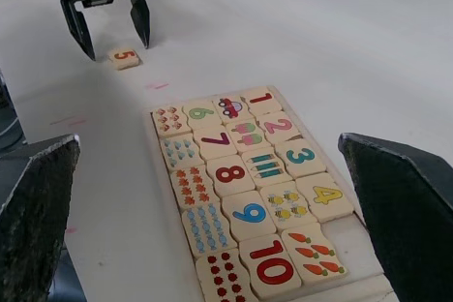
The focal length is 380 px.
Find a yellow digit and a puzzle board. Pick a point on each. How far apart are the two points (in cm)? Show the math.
Yellow digit: pixel (326, 195), depth ≈ 25.6 cm
Puzzle board: pixel (273, 248), depth ≈ 22.8 cm
Gap in the image plane ≈ 5.1 cm
Depth gap = 25.6 − 22.8 = 2.8 cm
Distance = √(gap in the image plane² + depth gap²) = √(5.1² + 2.8²) = 5.8 cm
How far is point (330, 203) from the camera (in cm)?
25.1
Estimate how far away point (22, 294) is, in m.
0.07
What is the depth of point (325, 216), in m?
0.24
